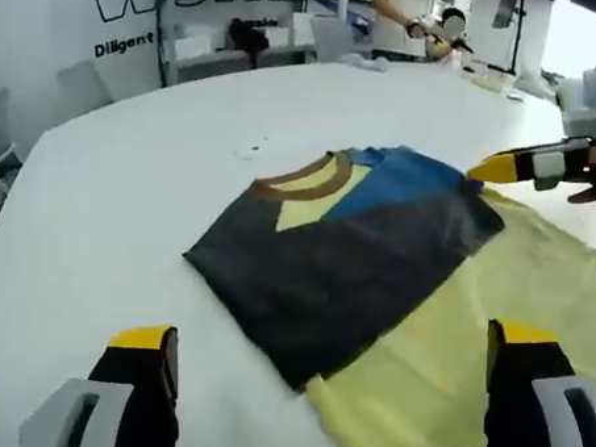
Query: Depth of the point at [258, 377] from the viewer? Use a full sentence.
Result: The estimated depth of the point at [258, 377] from the camera is 16.4 centimetres.
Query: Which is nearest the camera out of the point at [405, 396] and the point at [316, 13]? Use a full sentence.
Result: In the comparison between the point at [405, 396] and the point at [316, 13], the closer to the camera is the point at [405, 396].
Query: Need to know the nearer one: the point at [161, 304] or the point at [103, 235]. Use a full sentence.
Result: The point at [161, 304] and the point at [103, 235] differ in depth, and the closer of them is the point at [161, 304].
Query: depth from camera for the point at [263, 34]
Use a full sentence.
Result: The range from the camera to the point at [263, 34] is 180.6 centimetres.
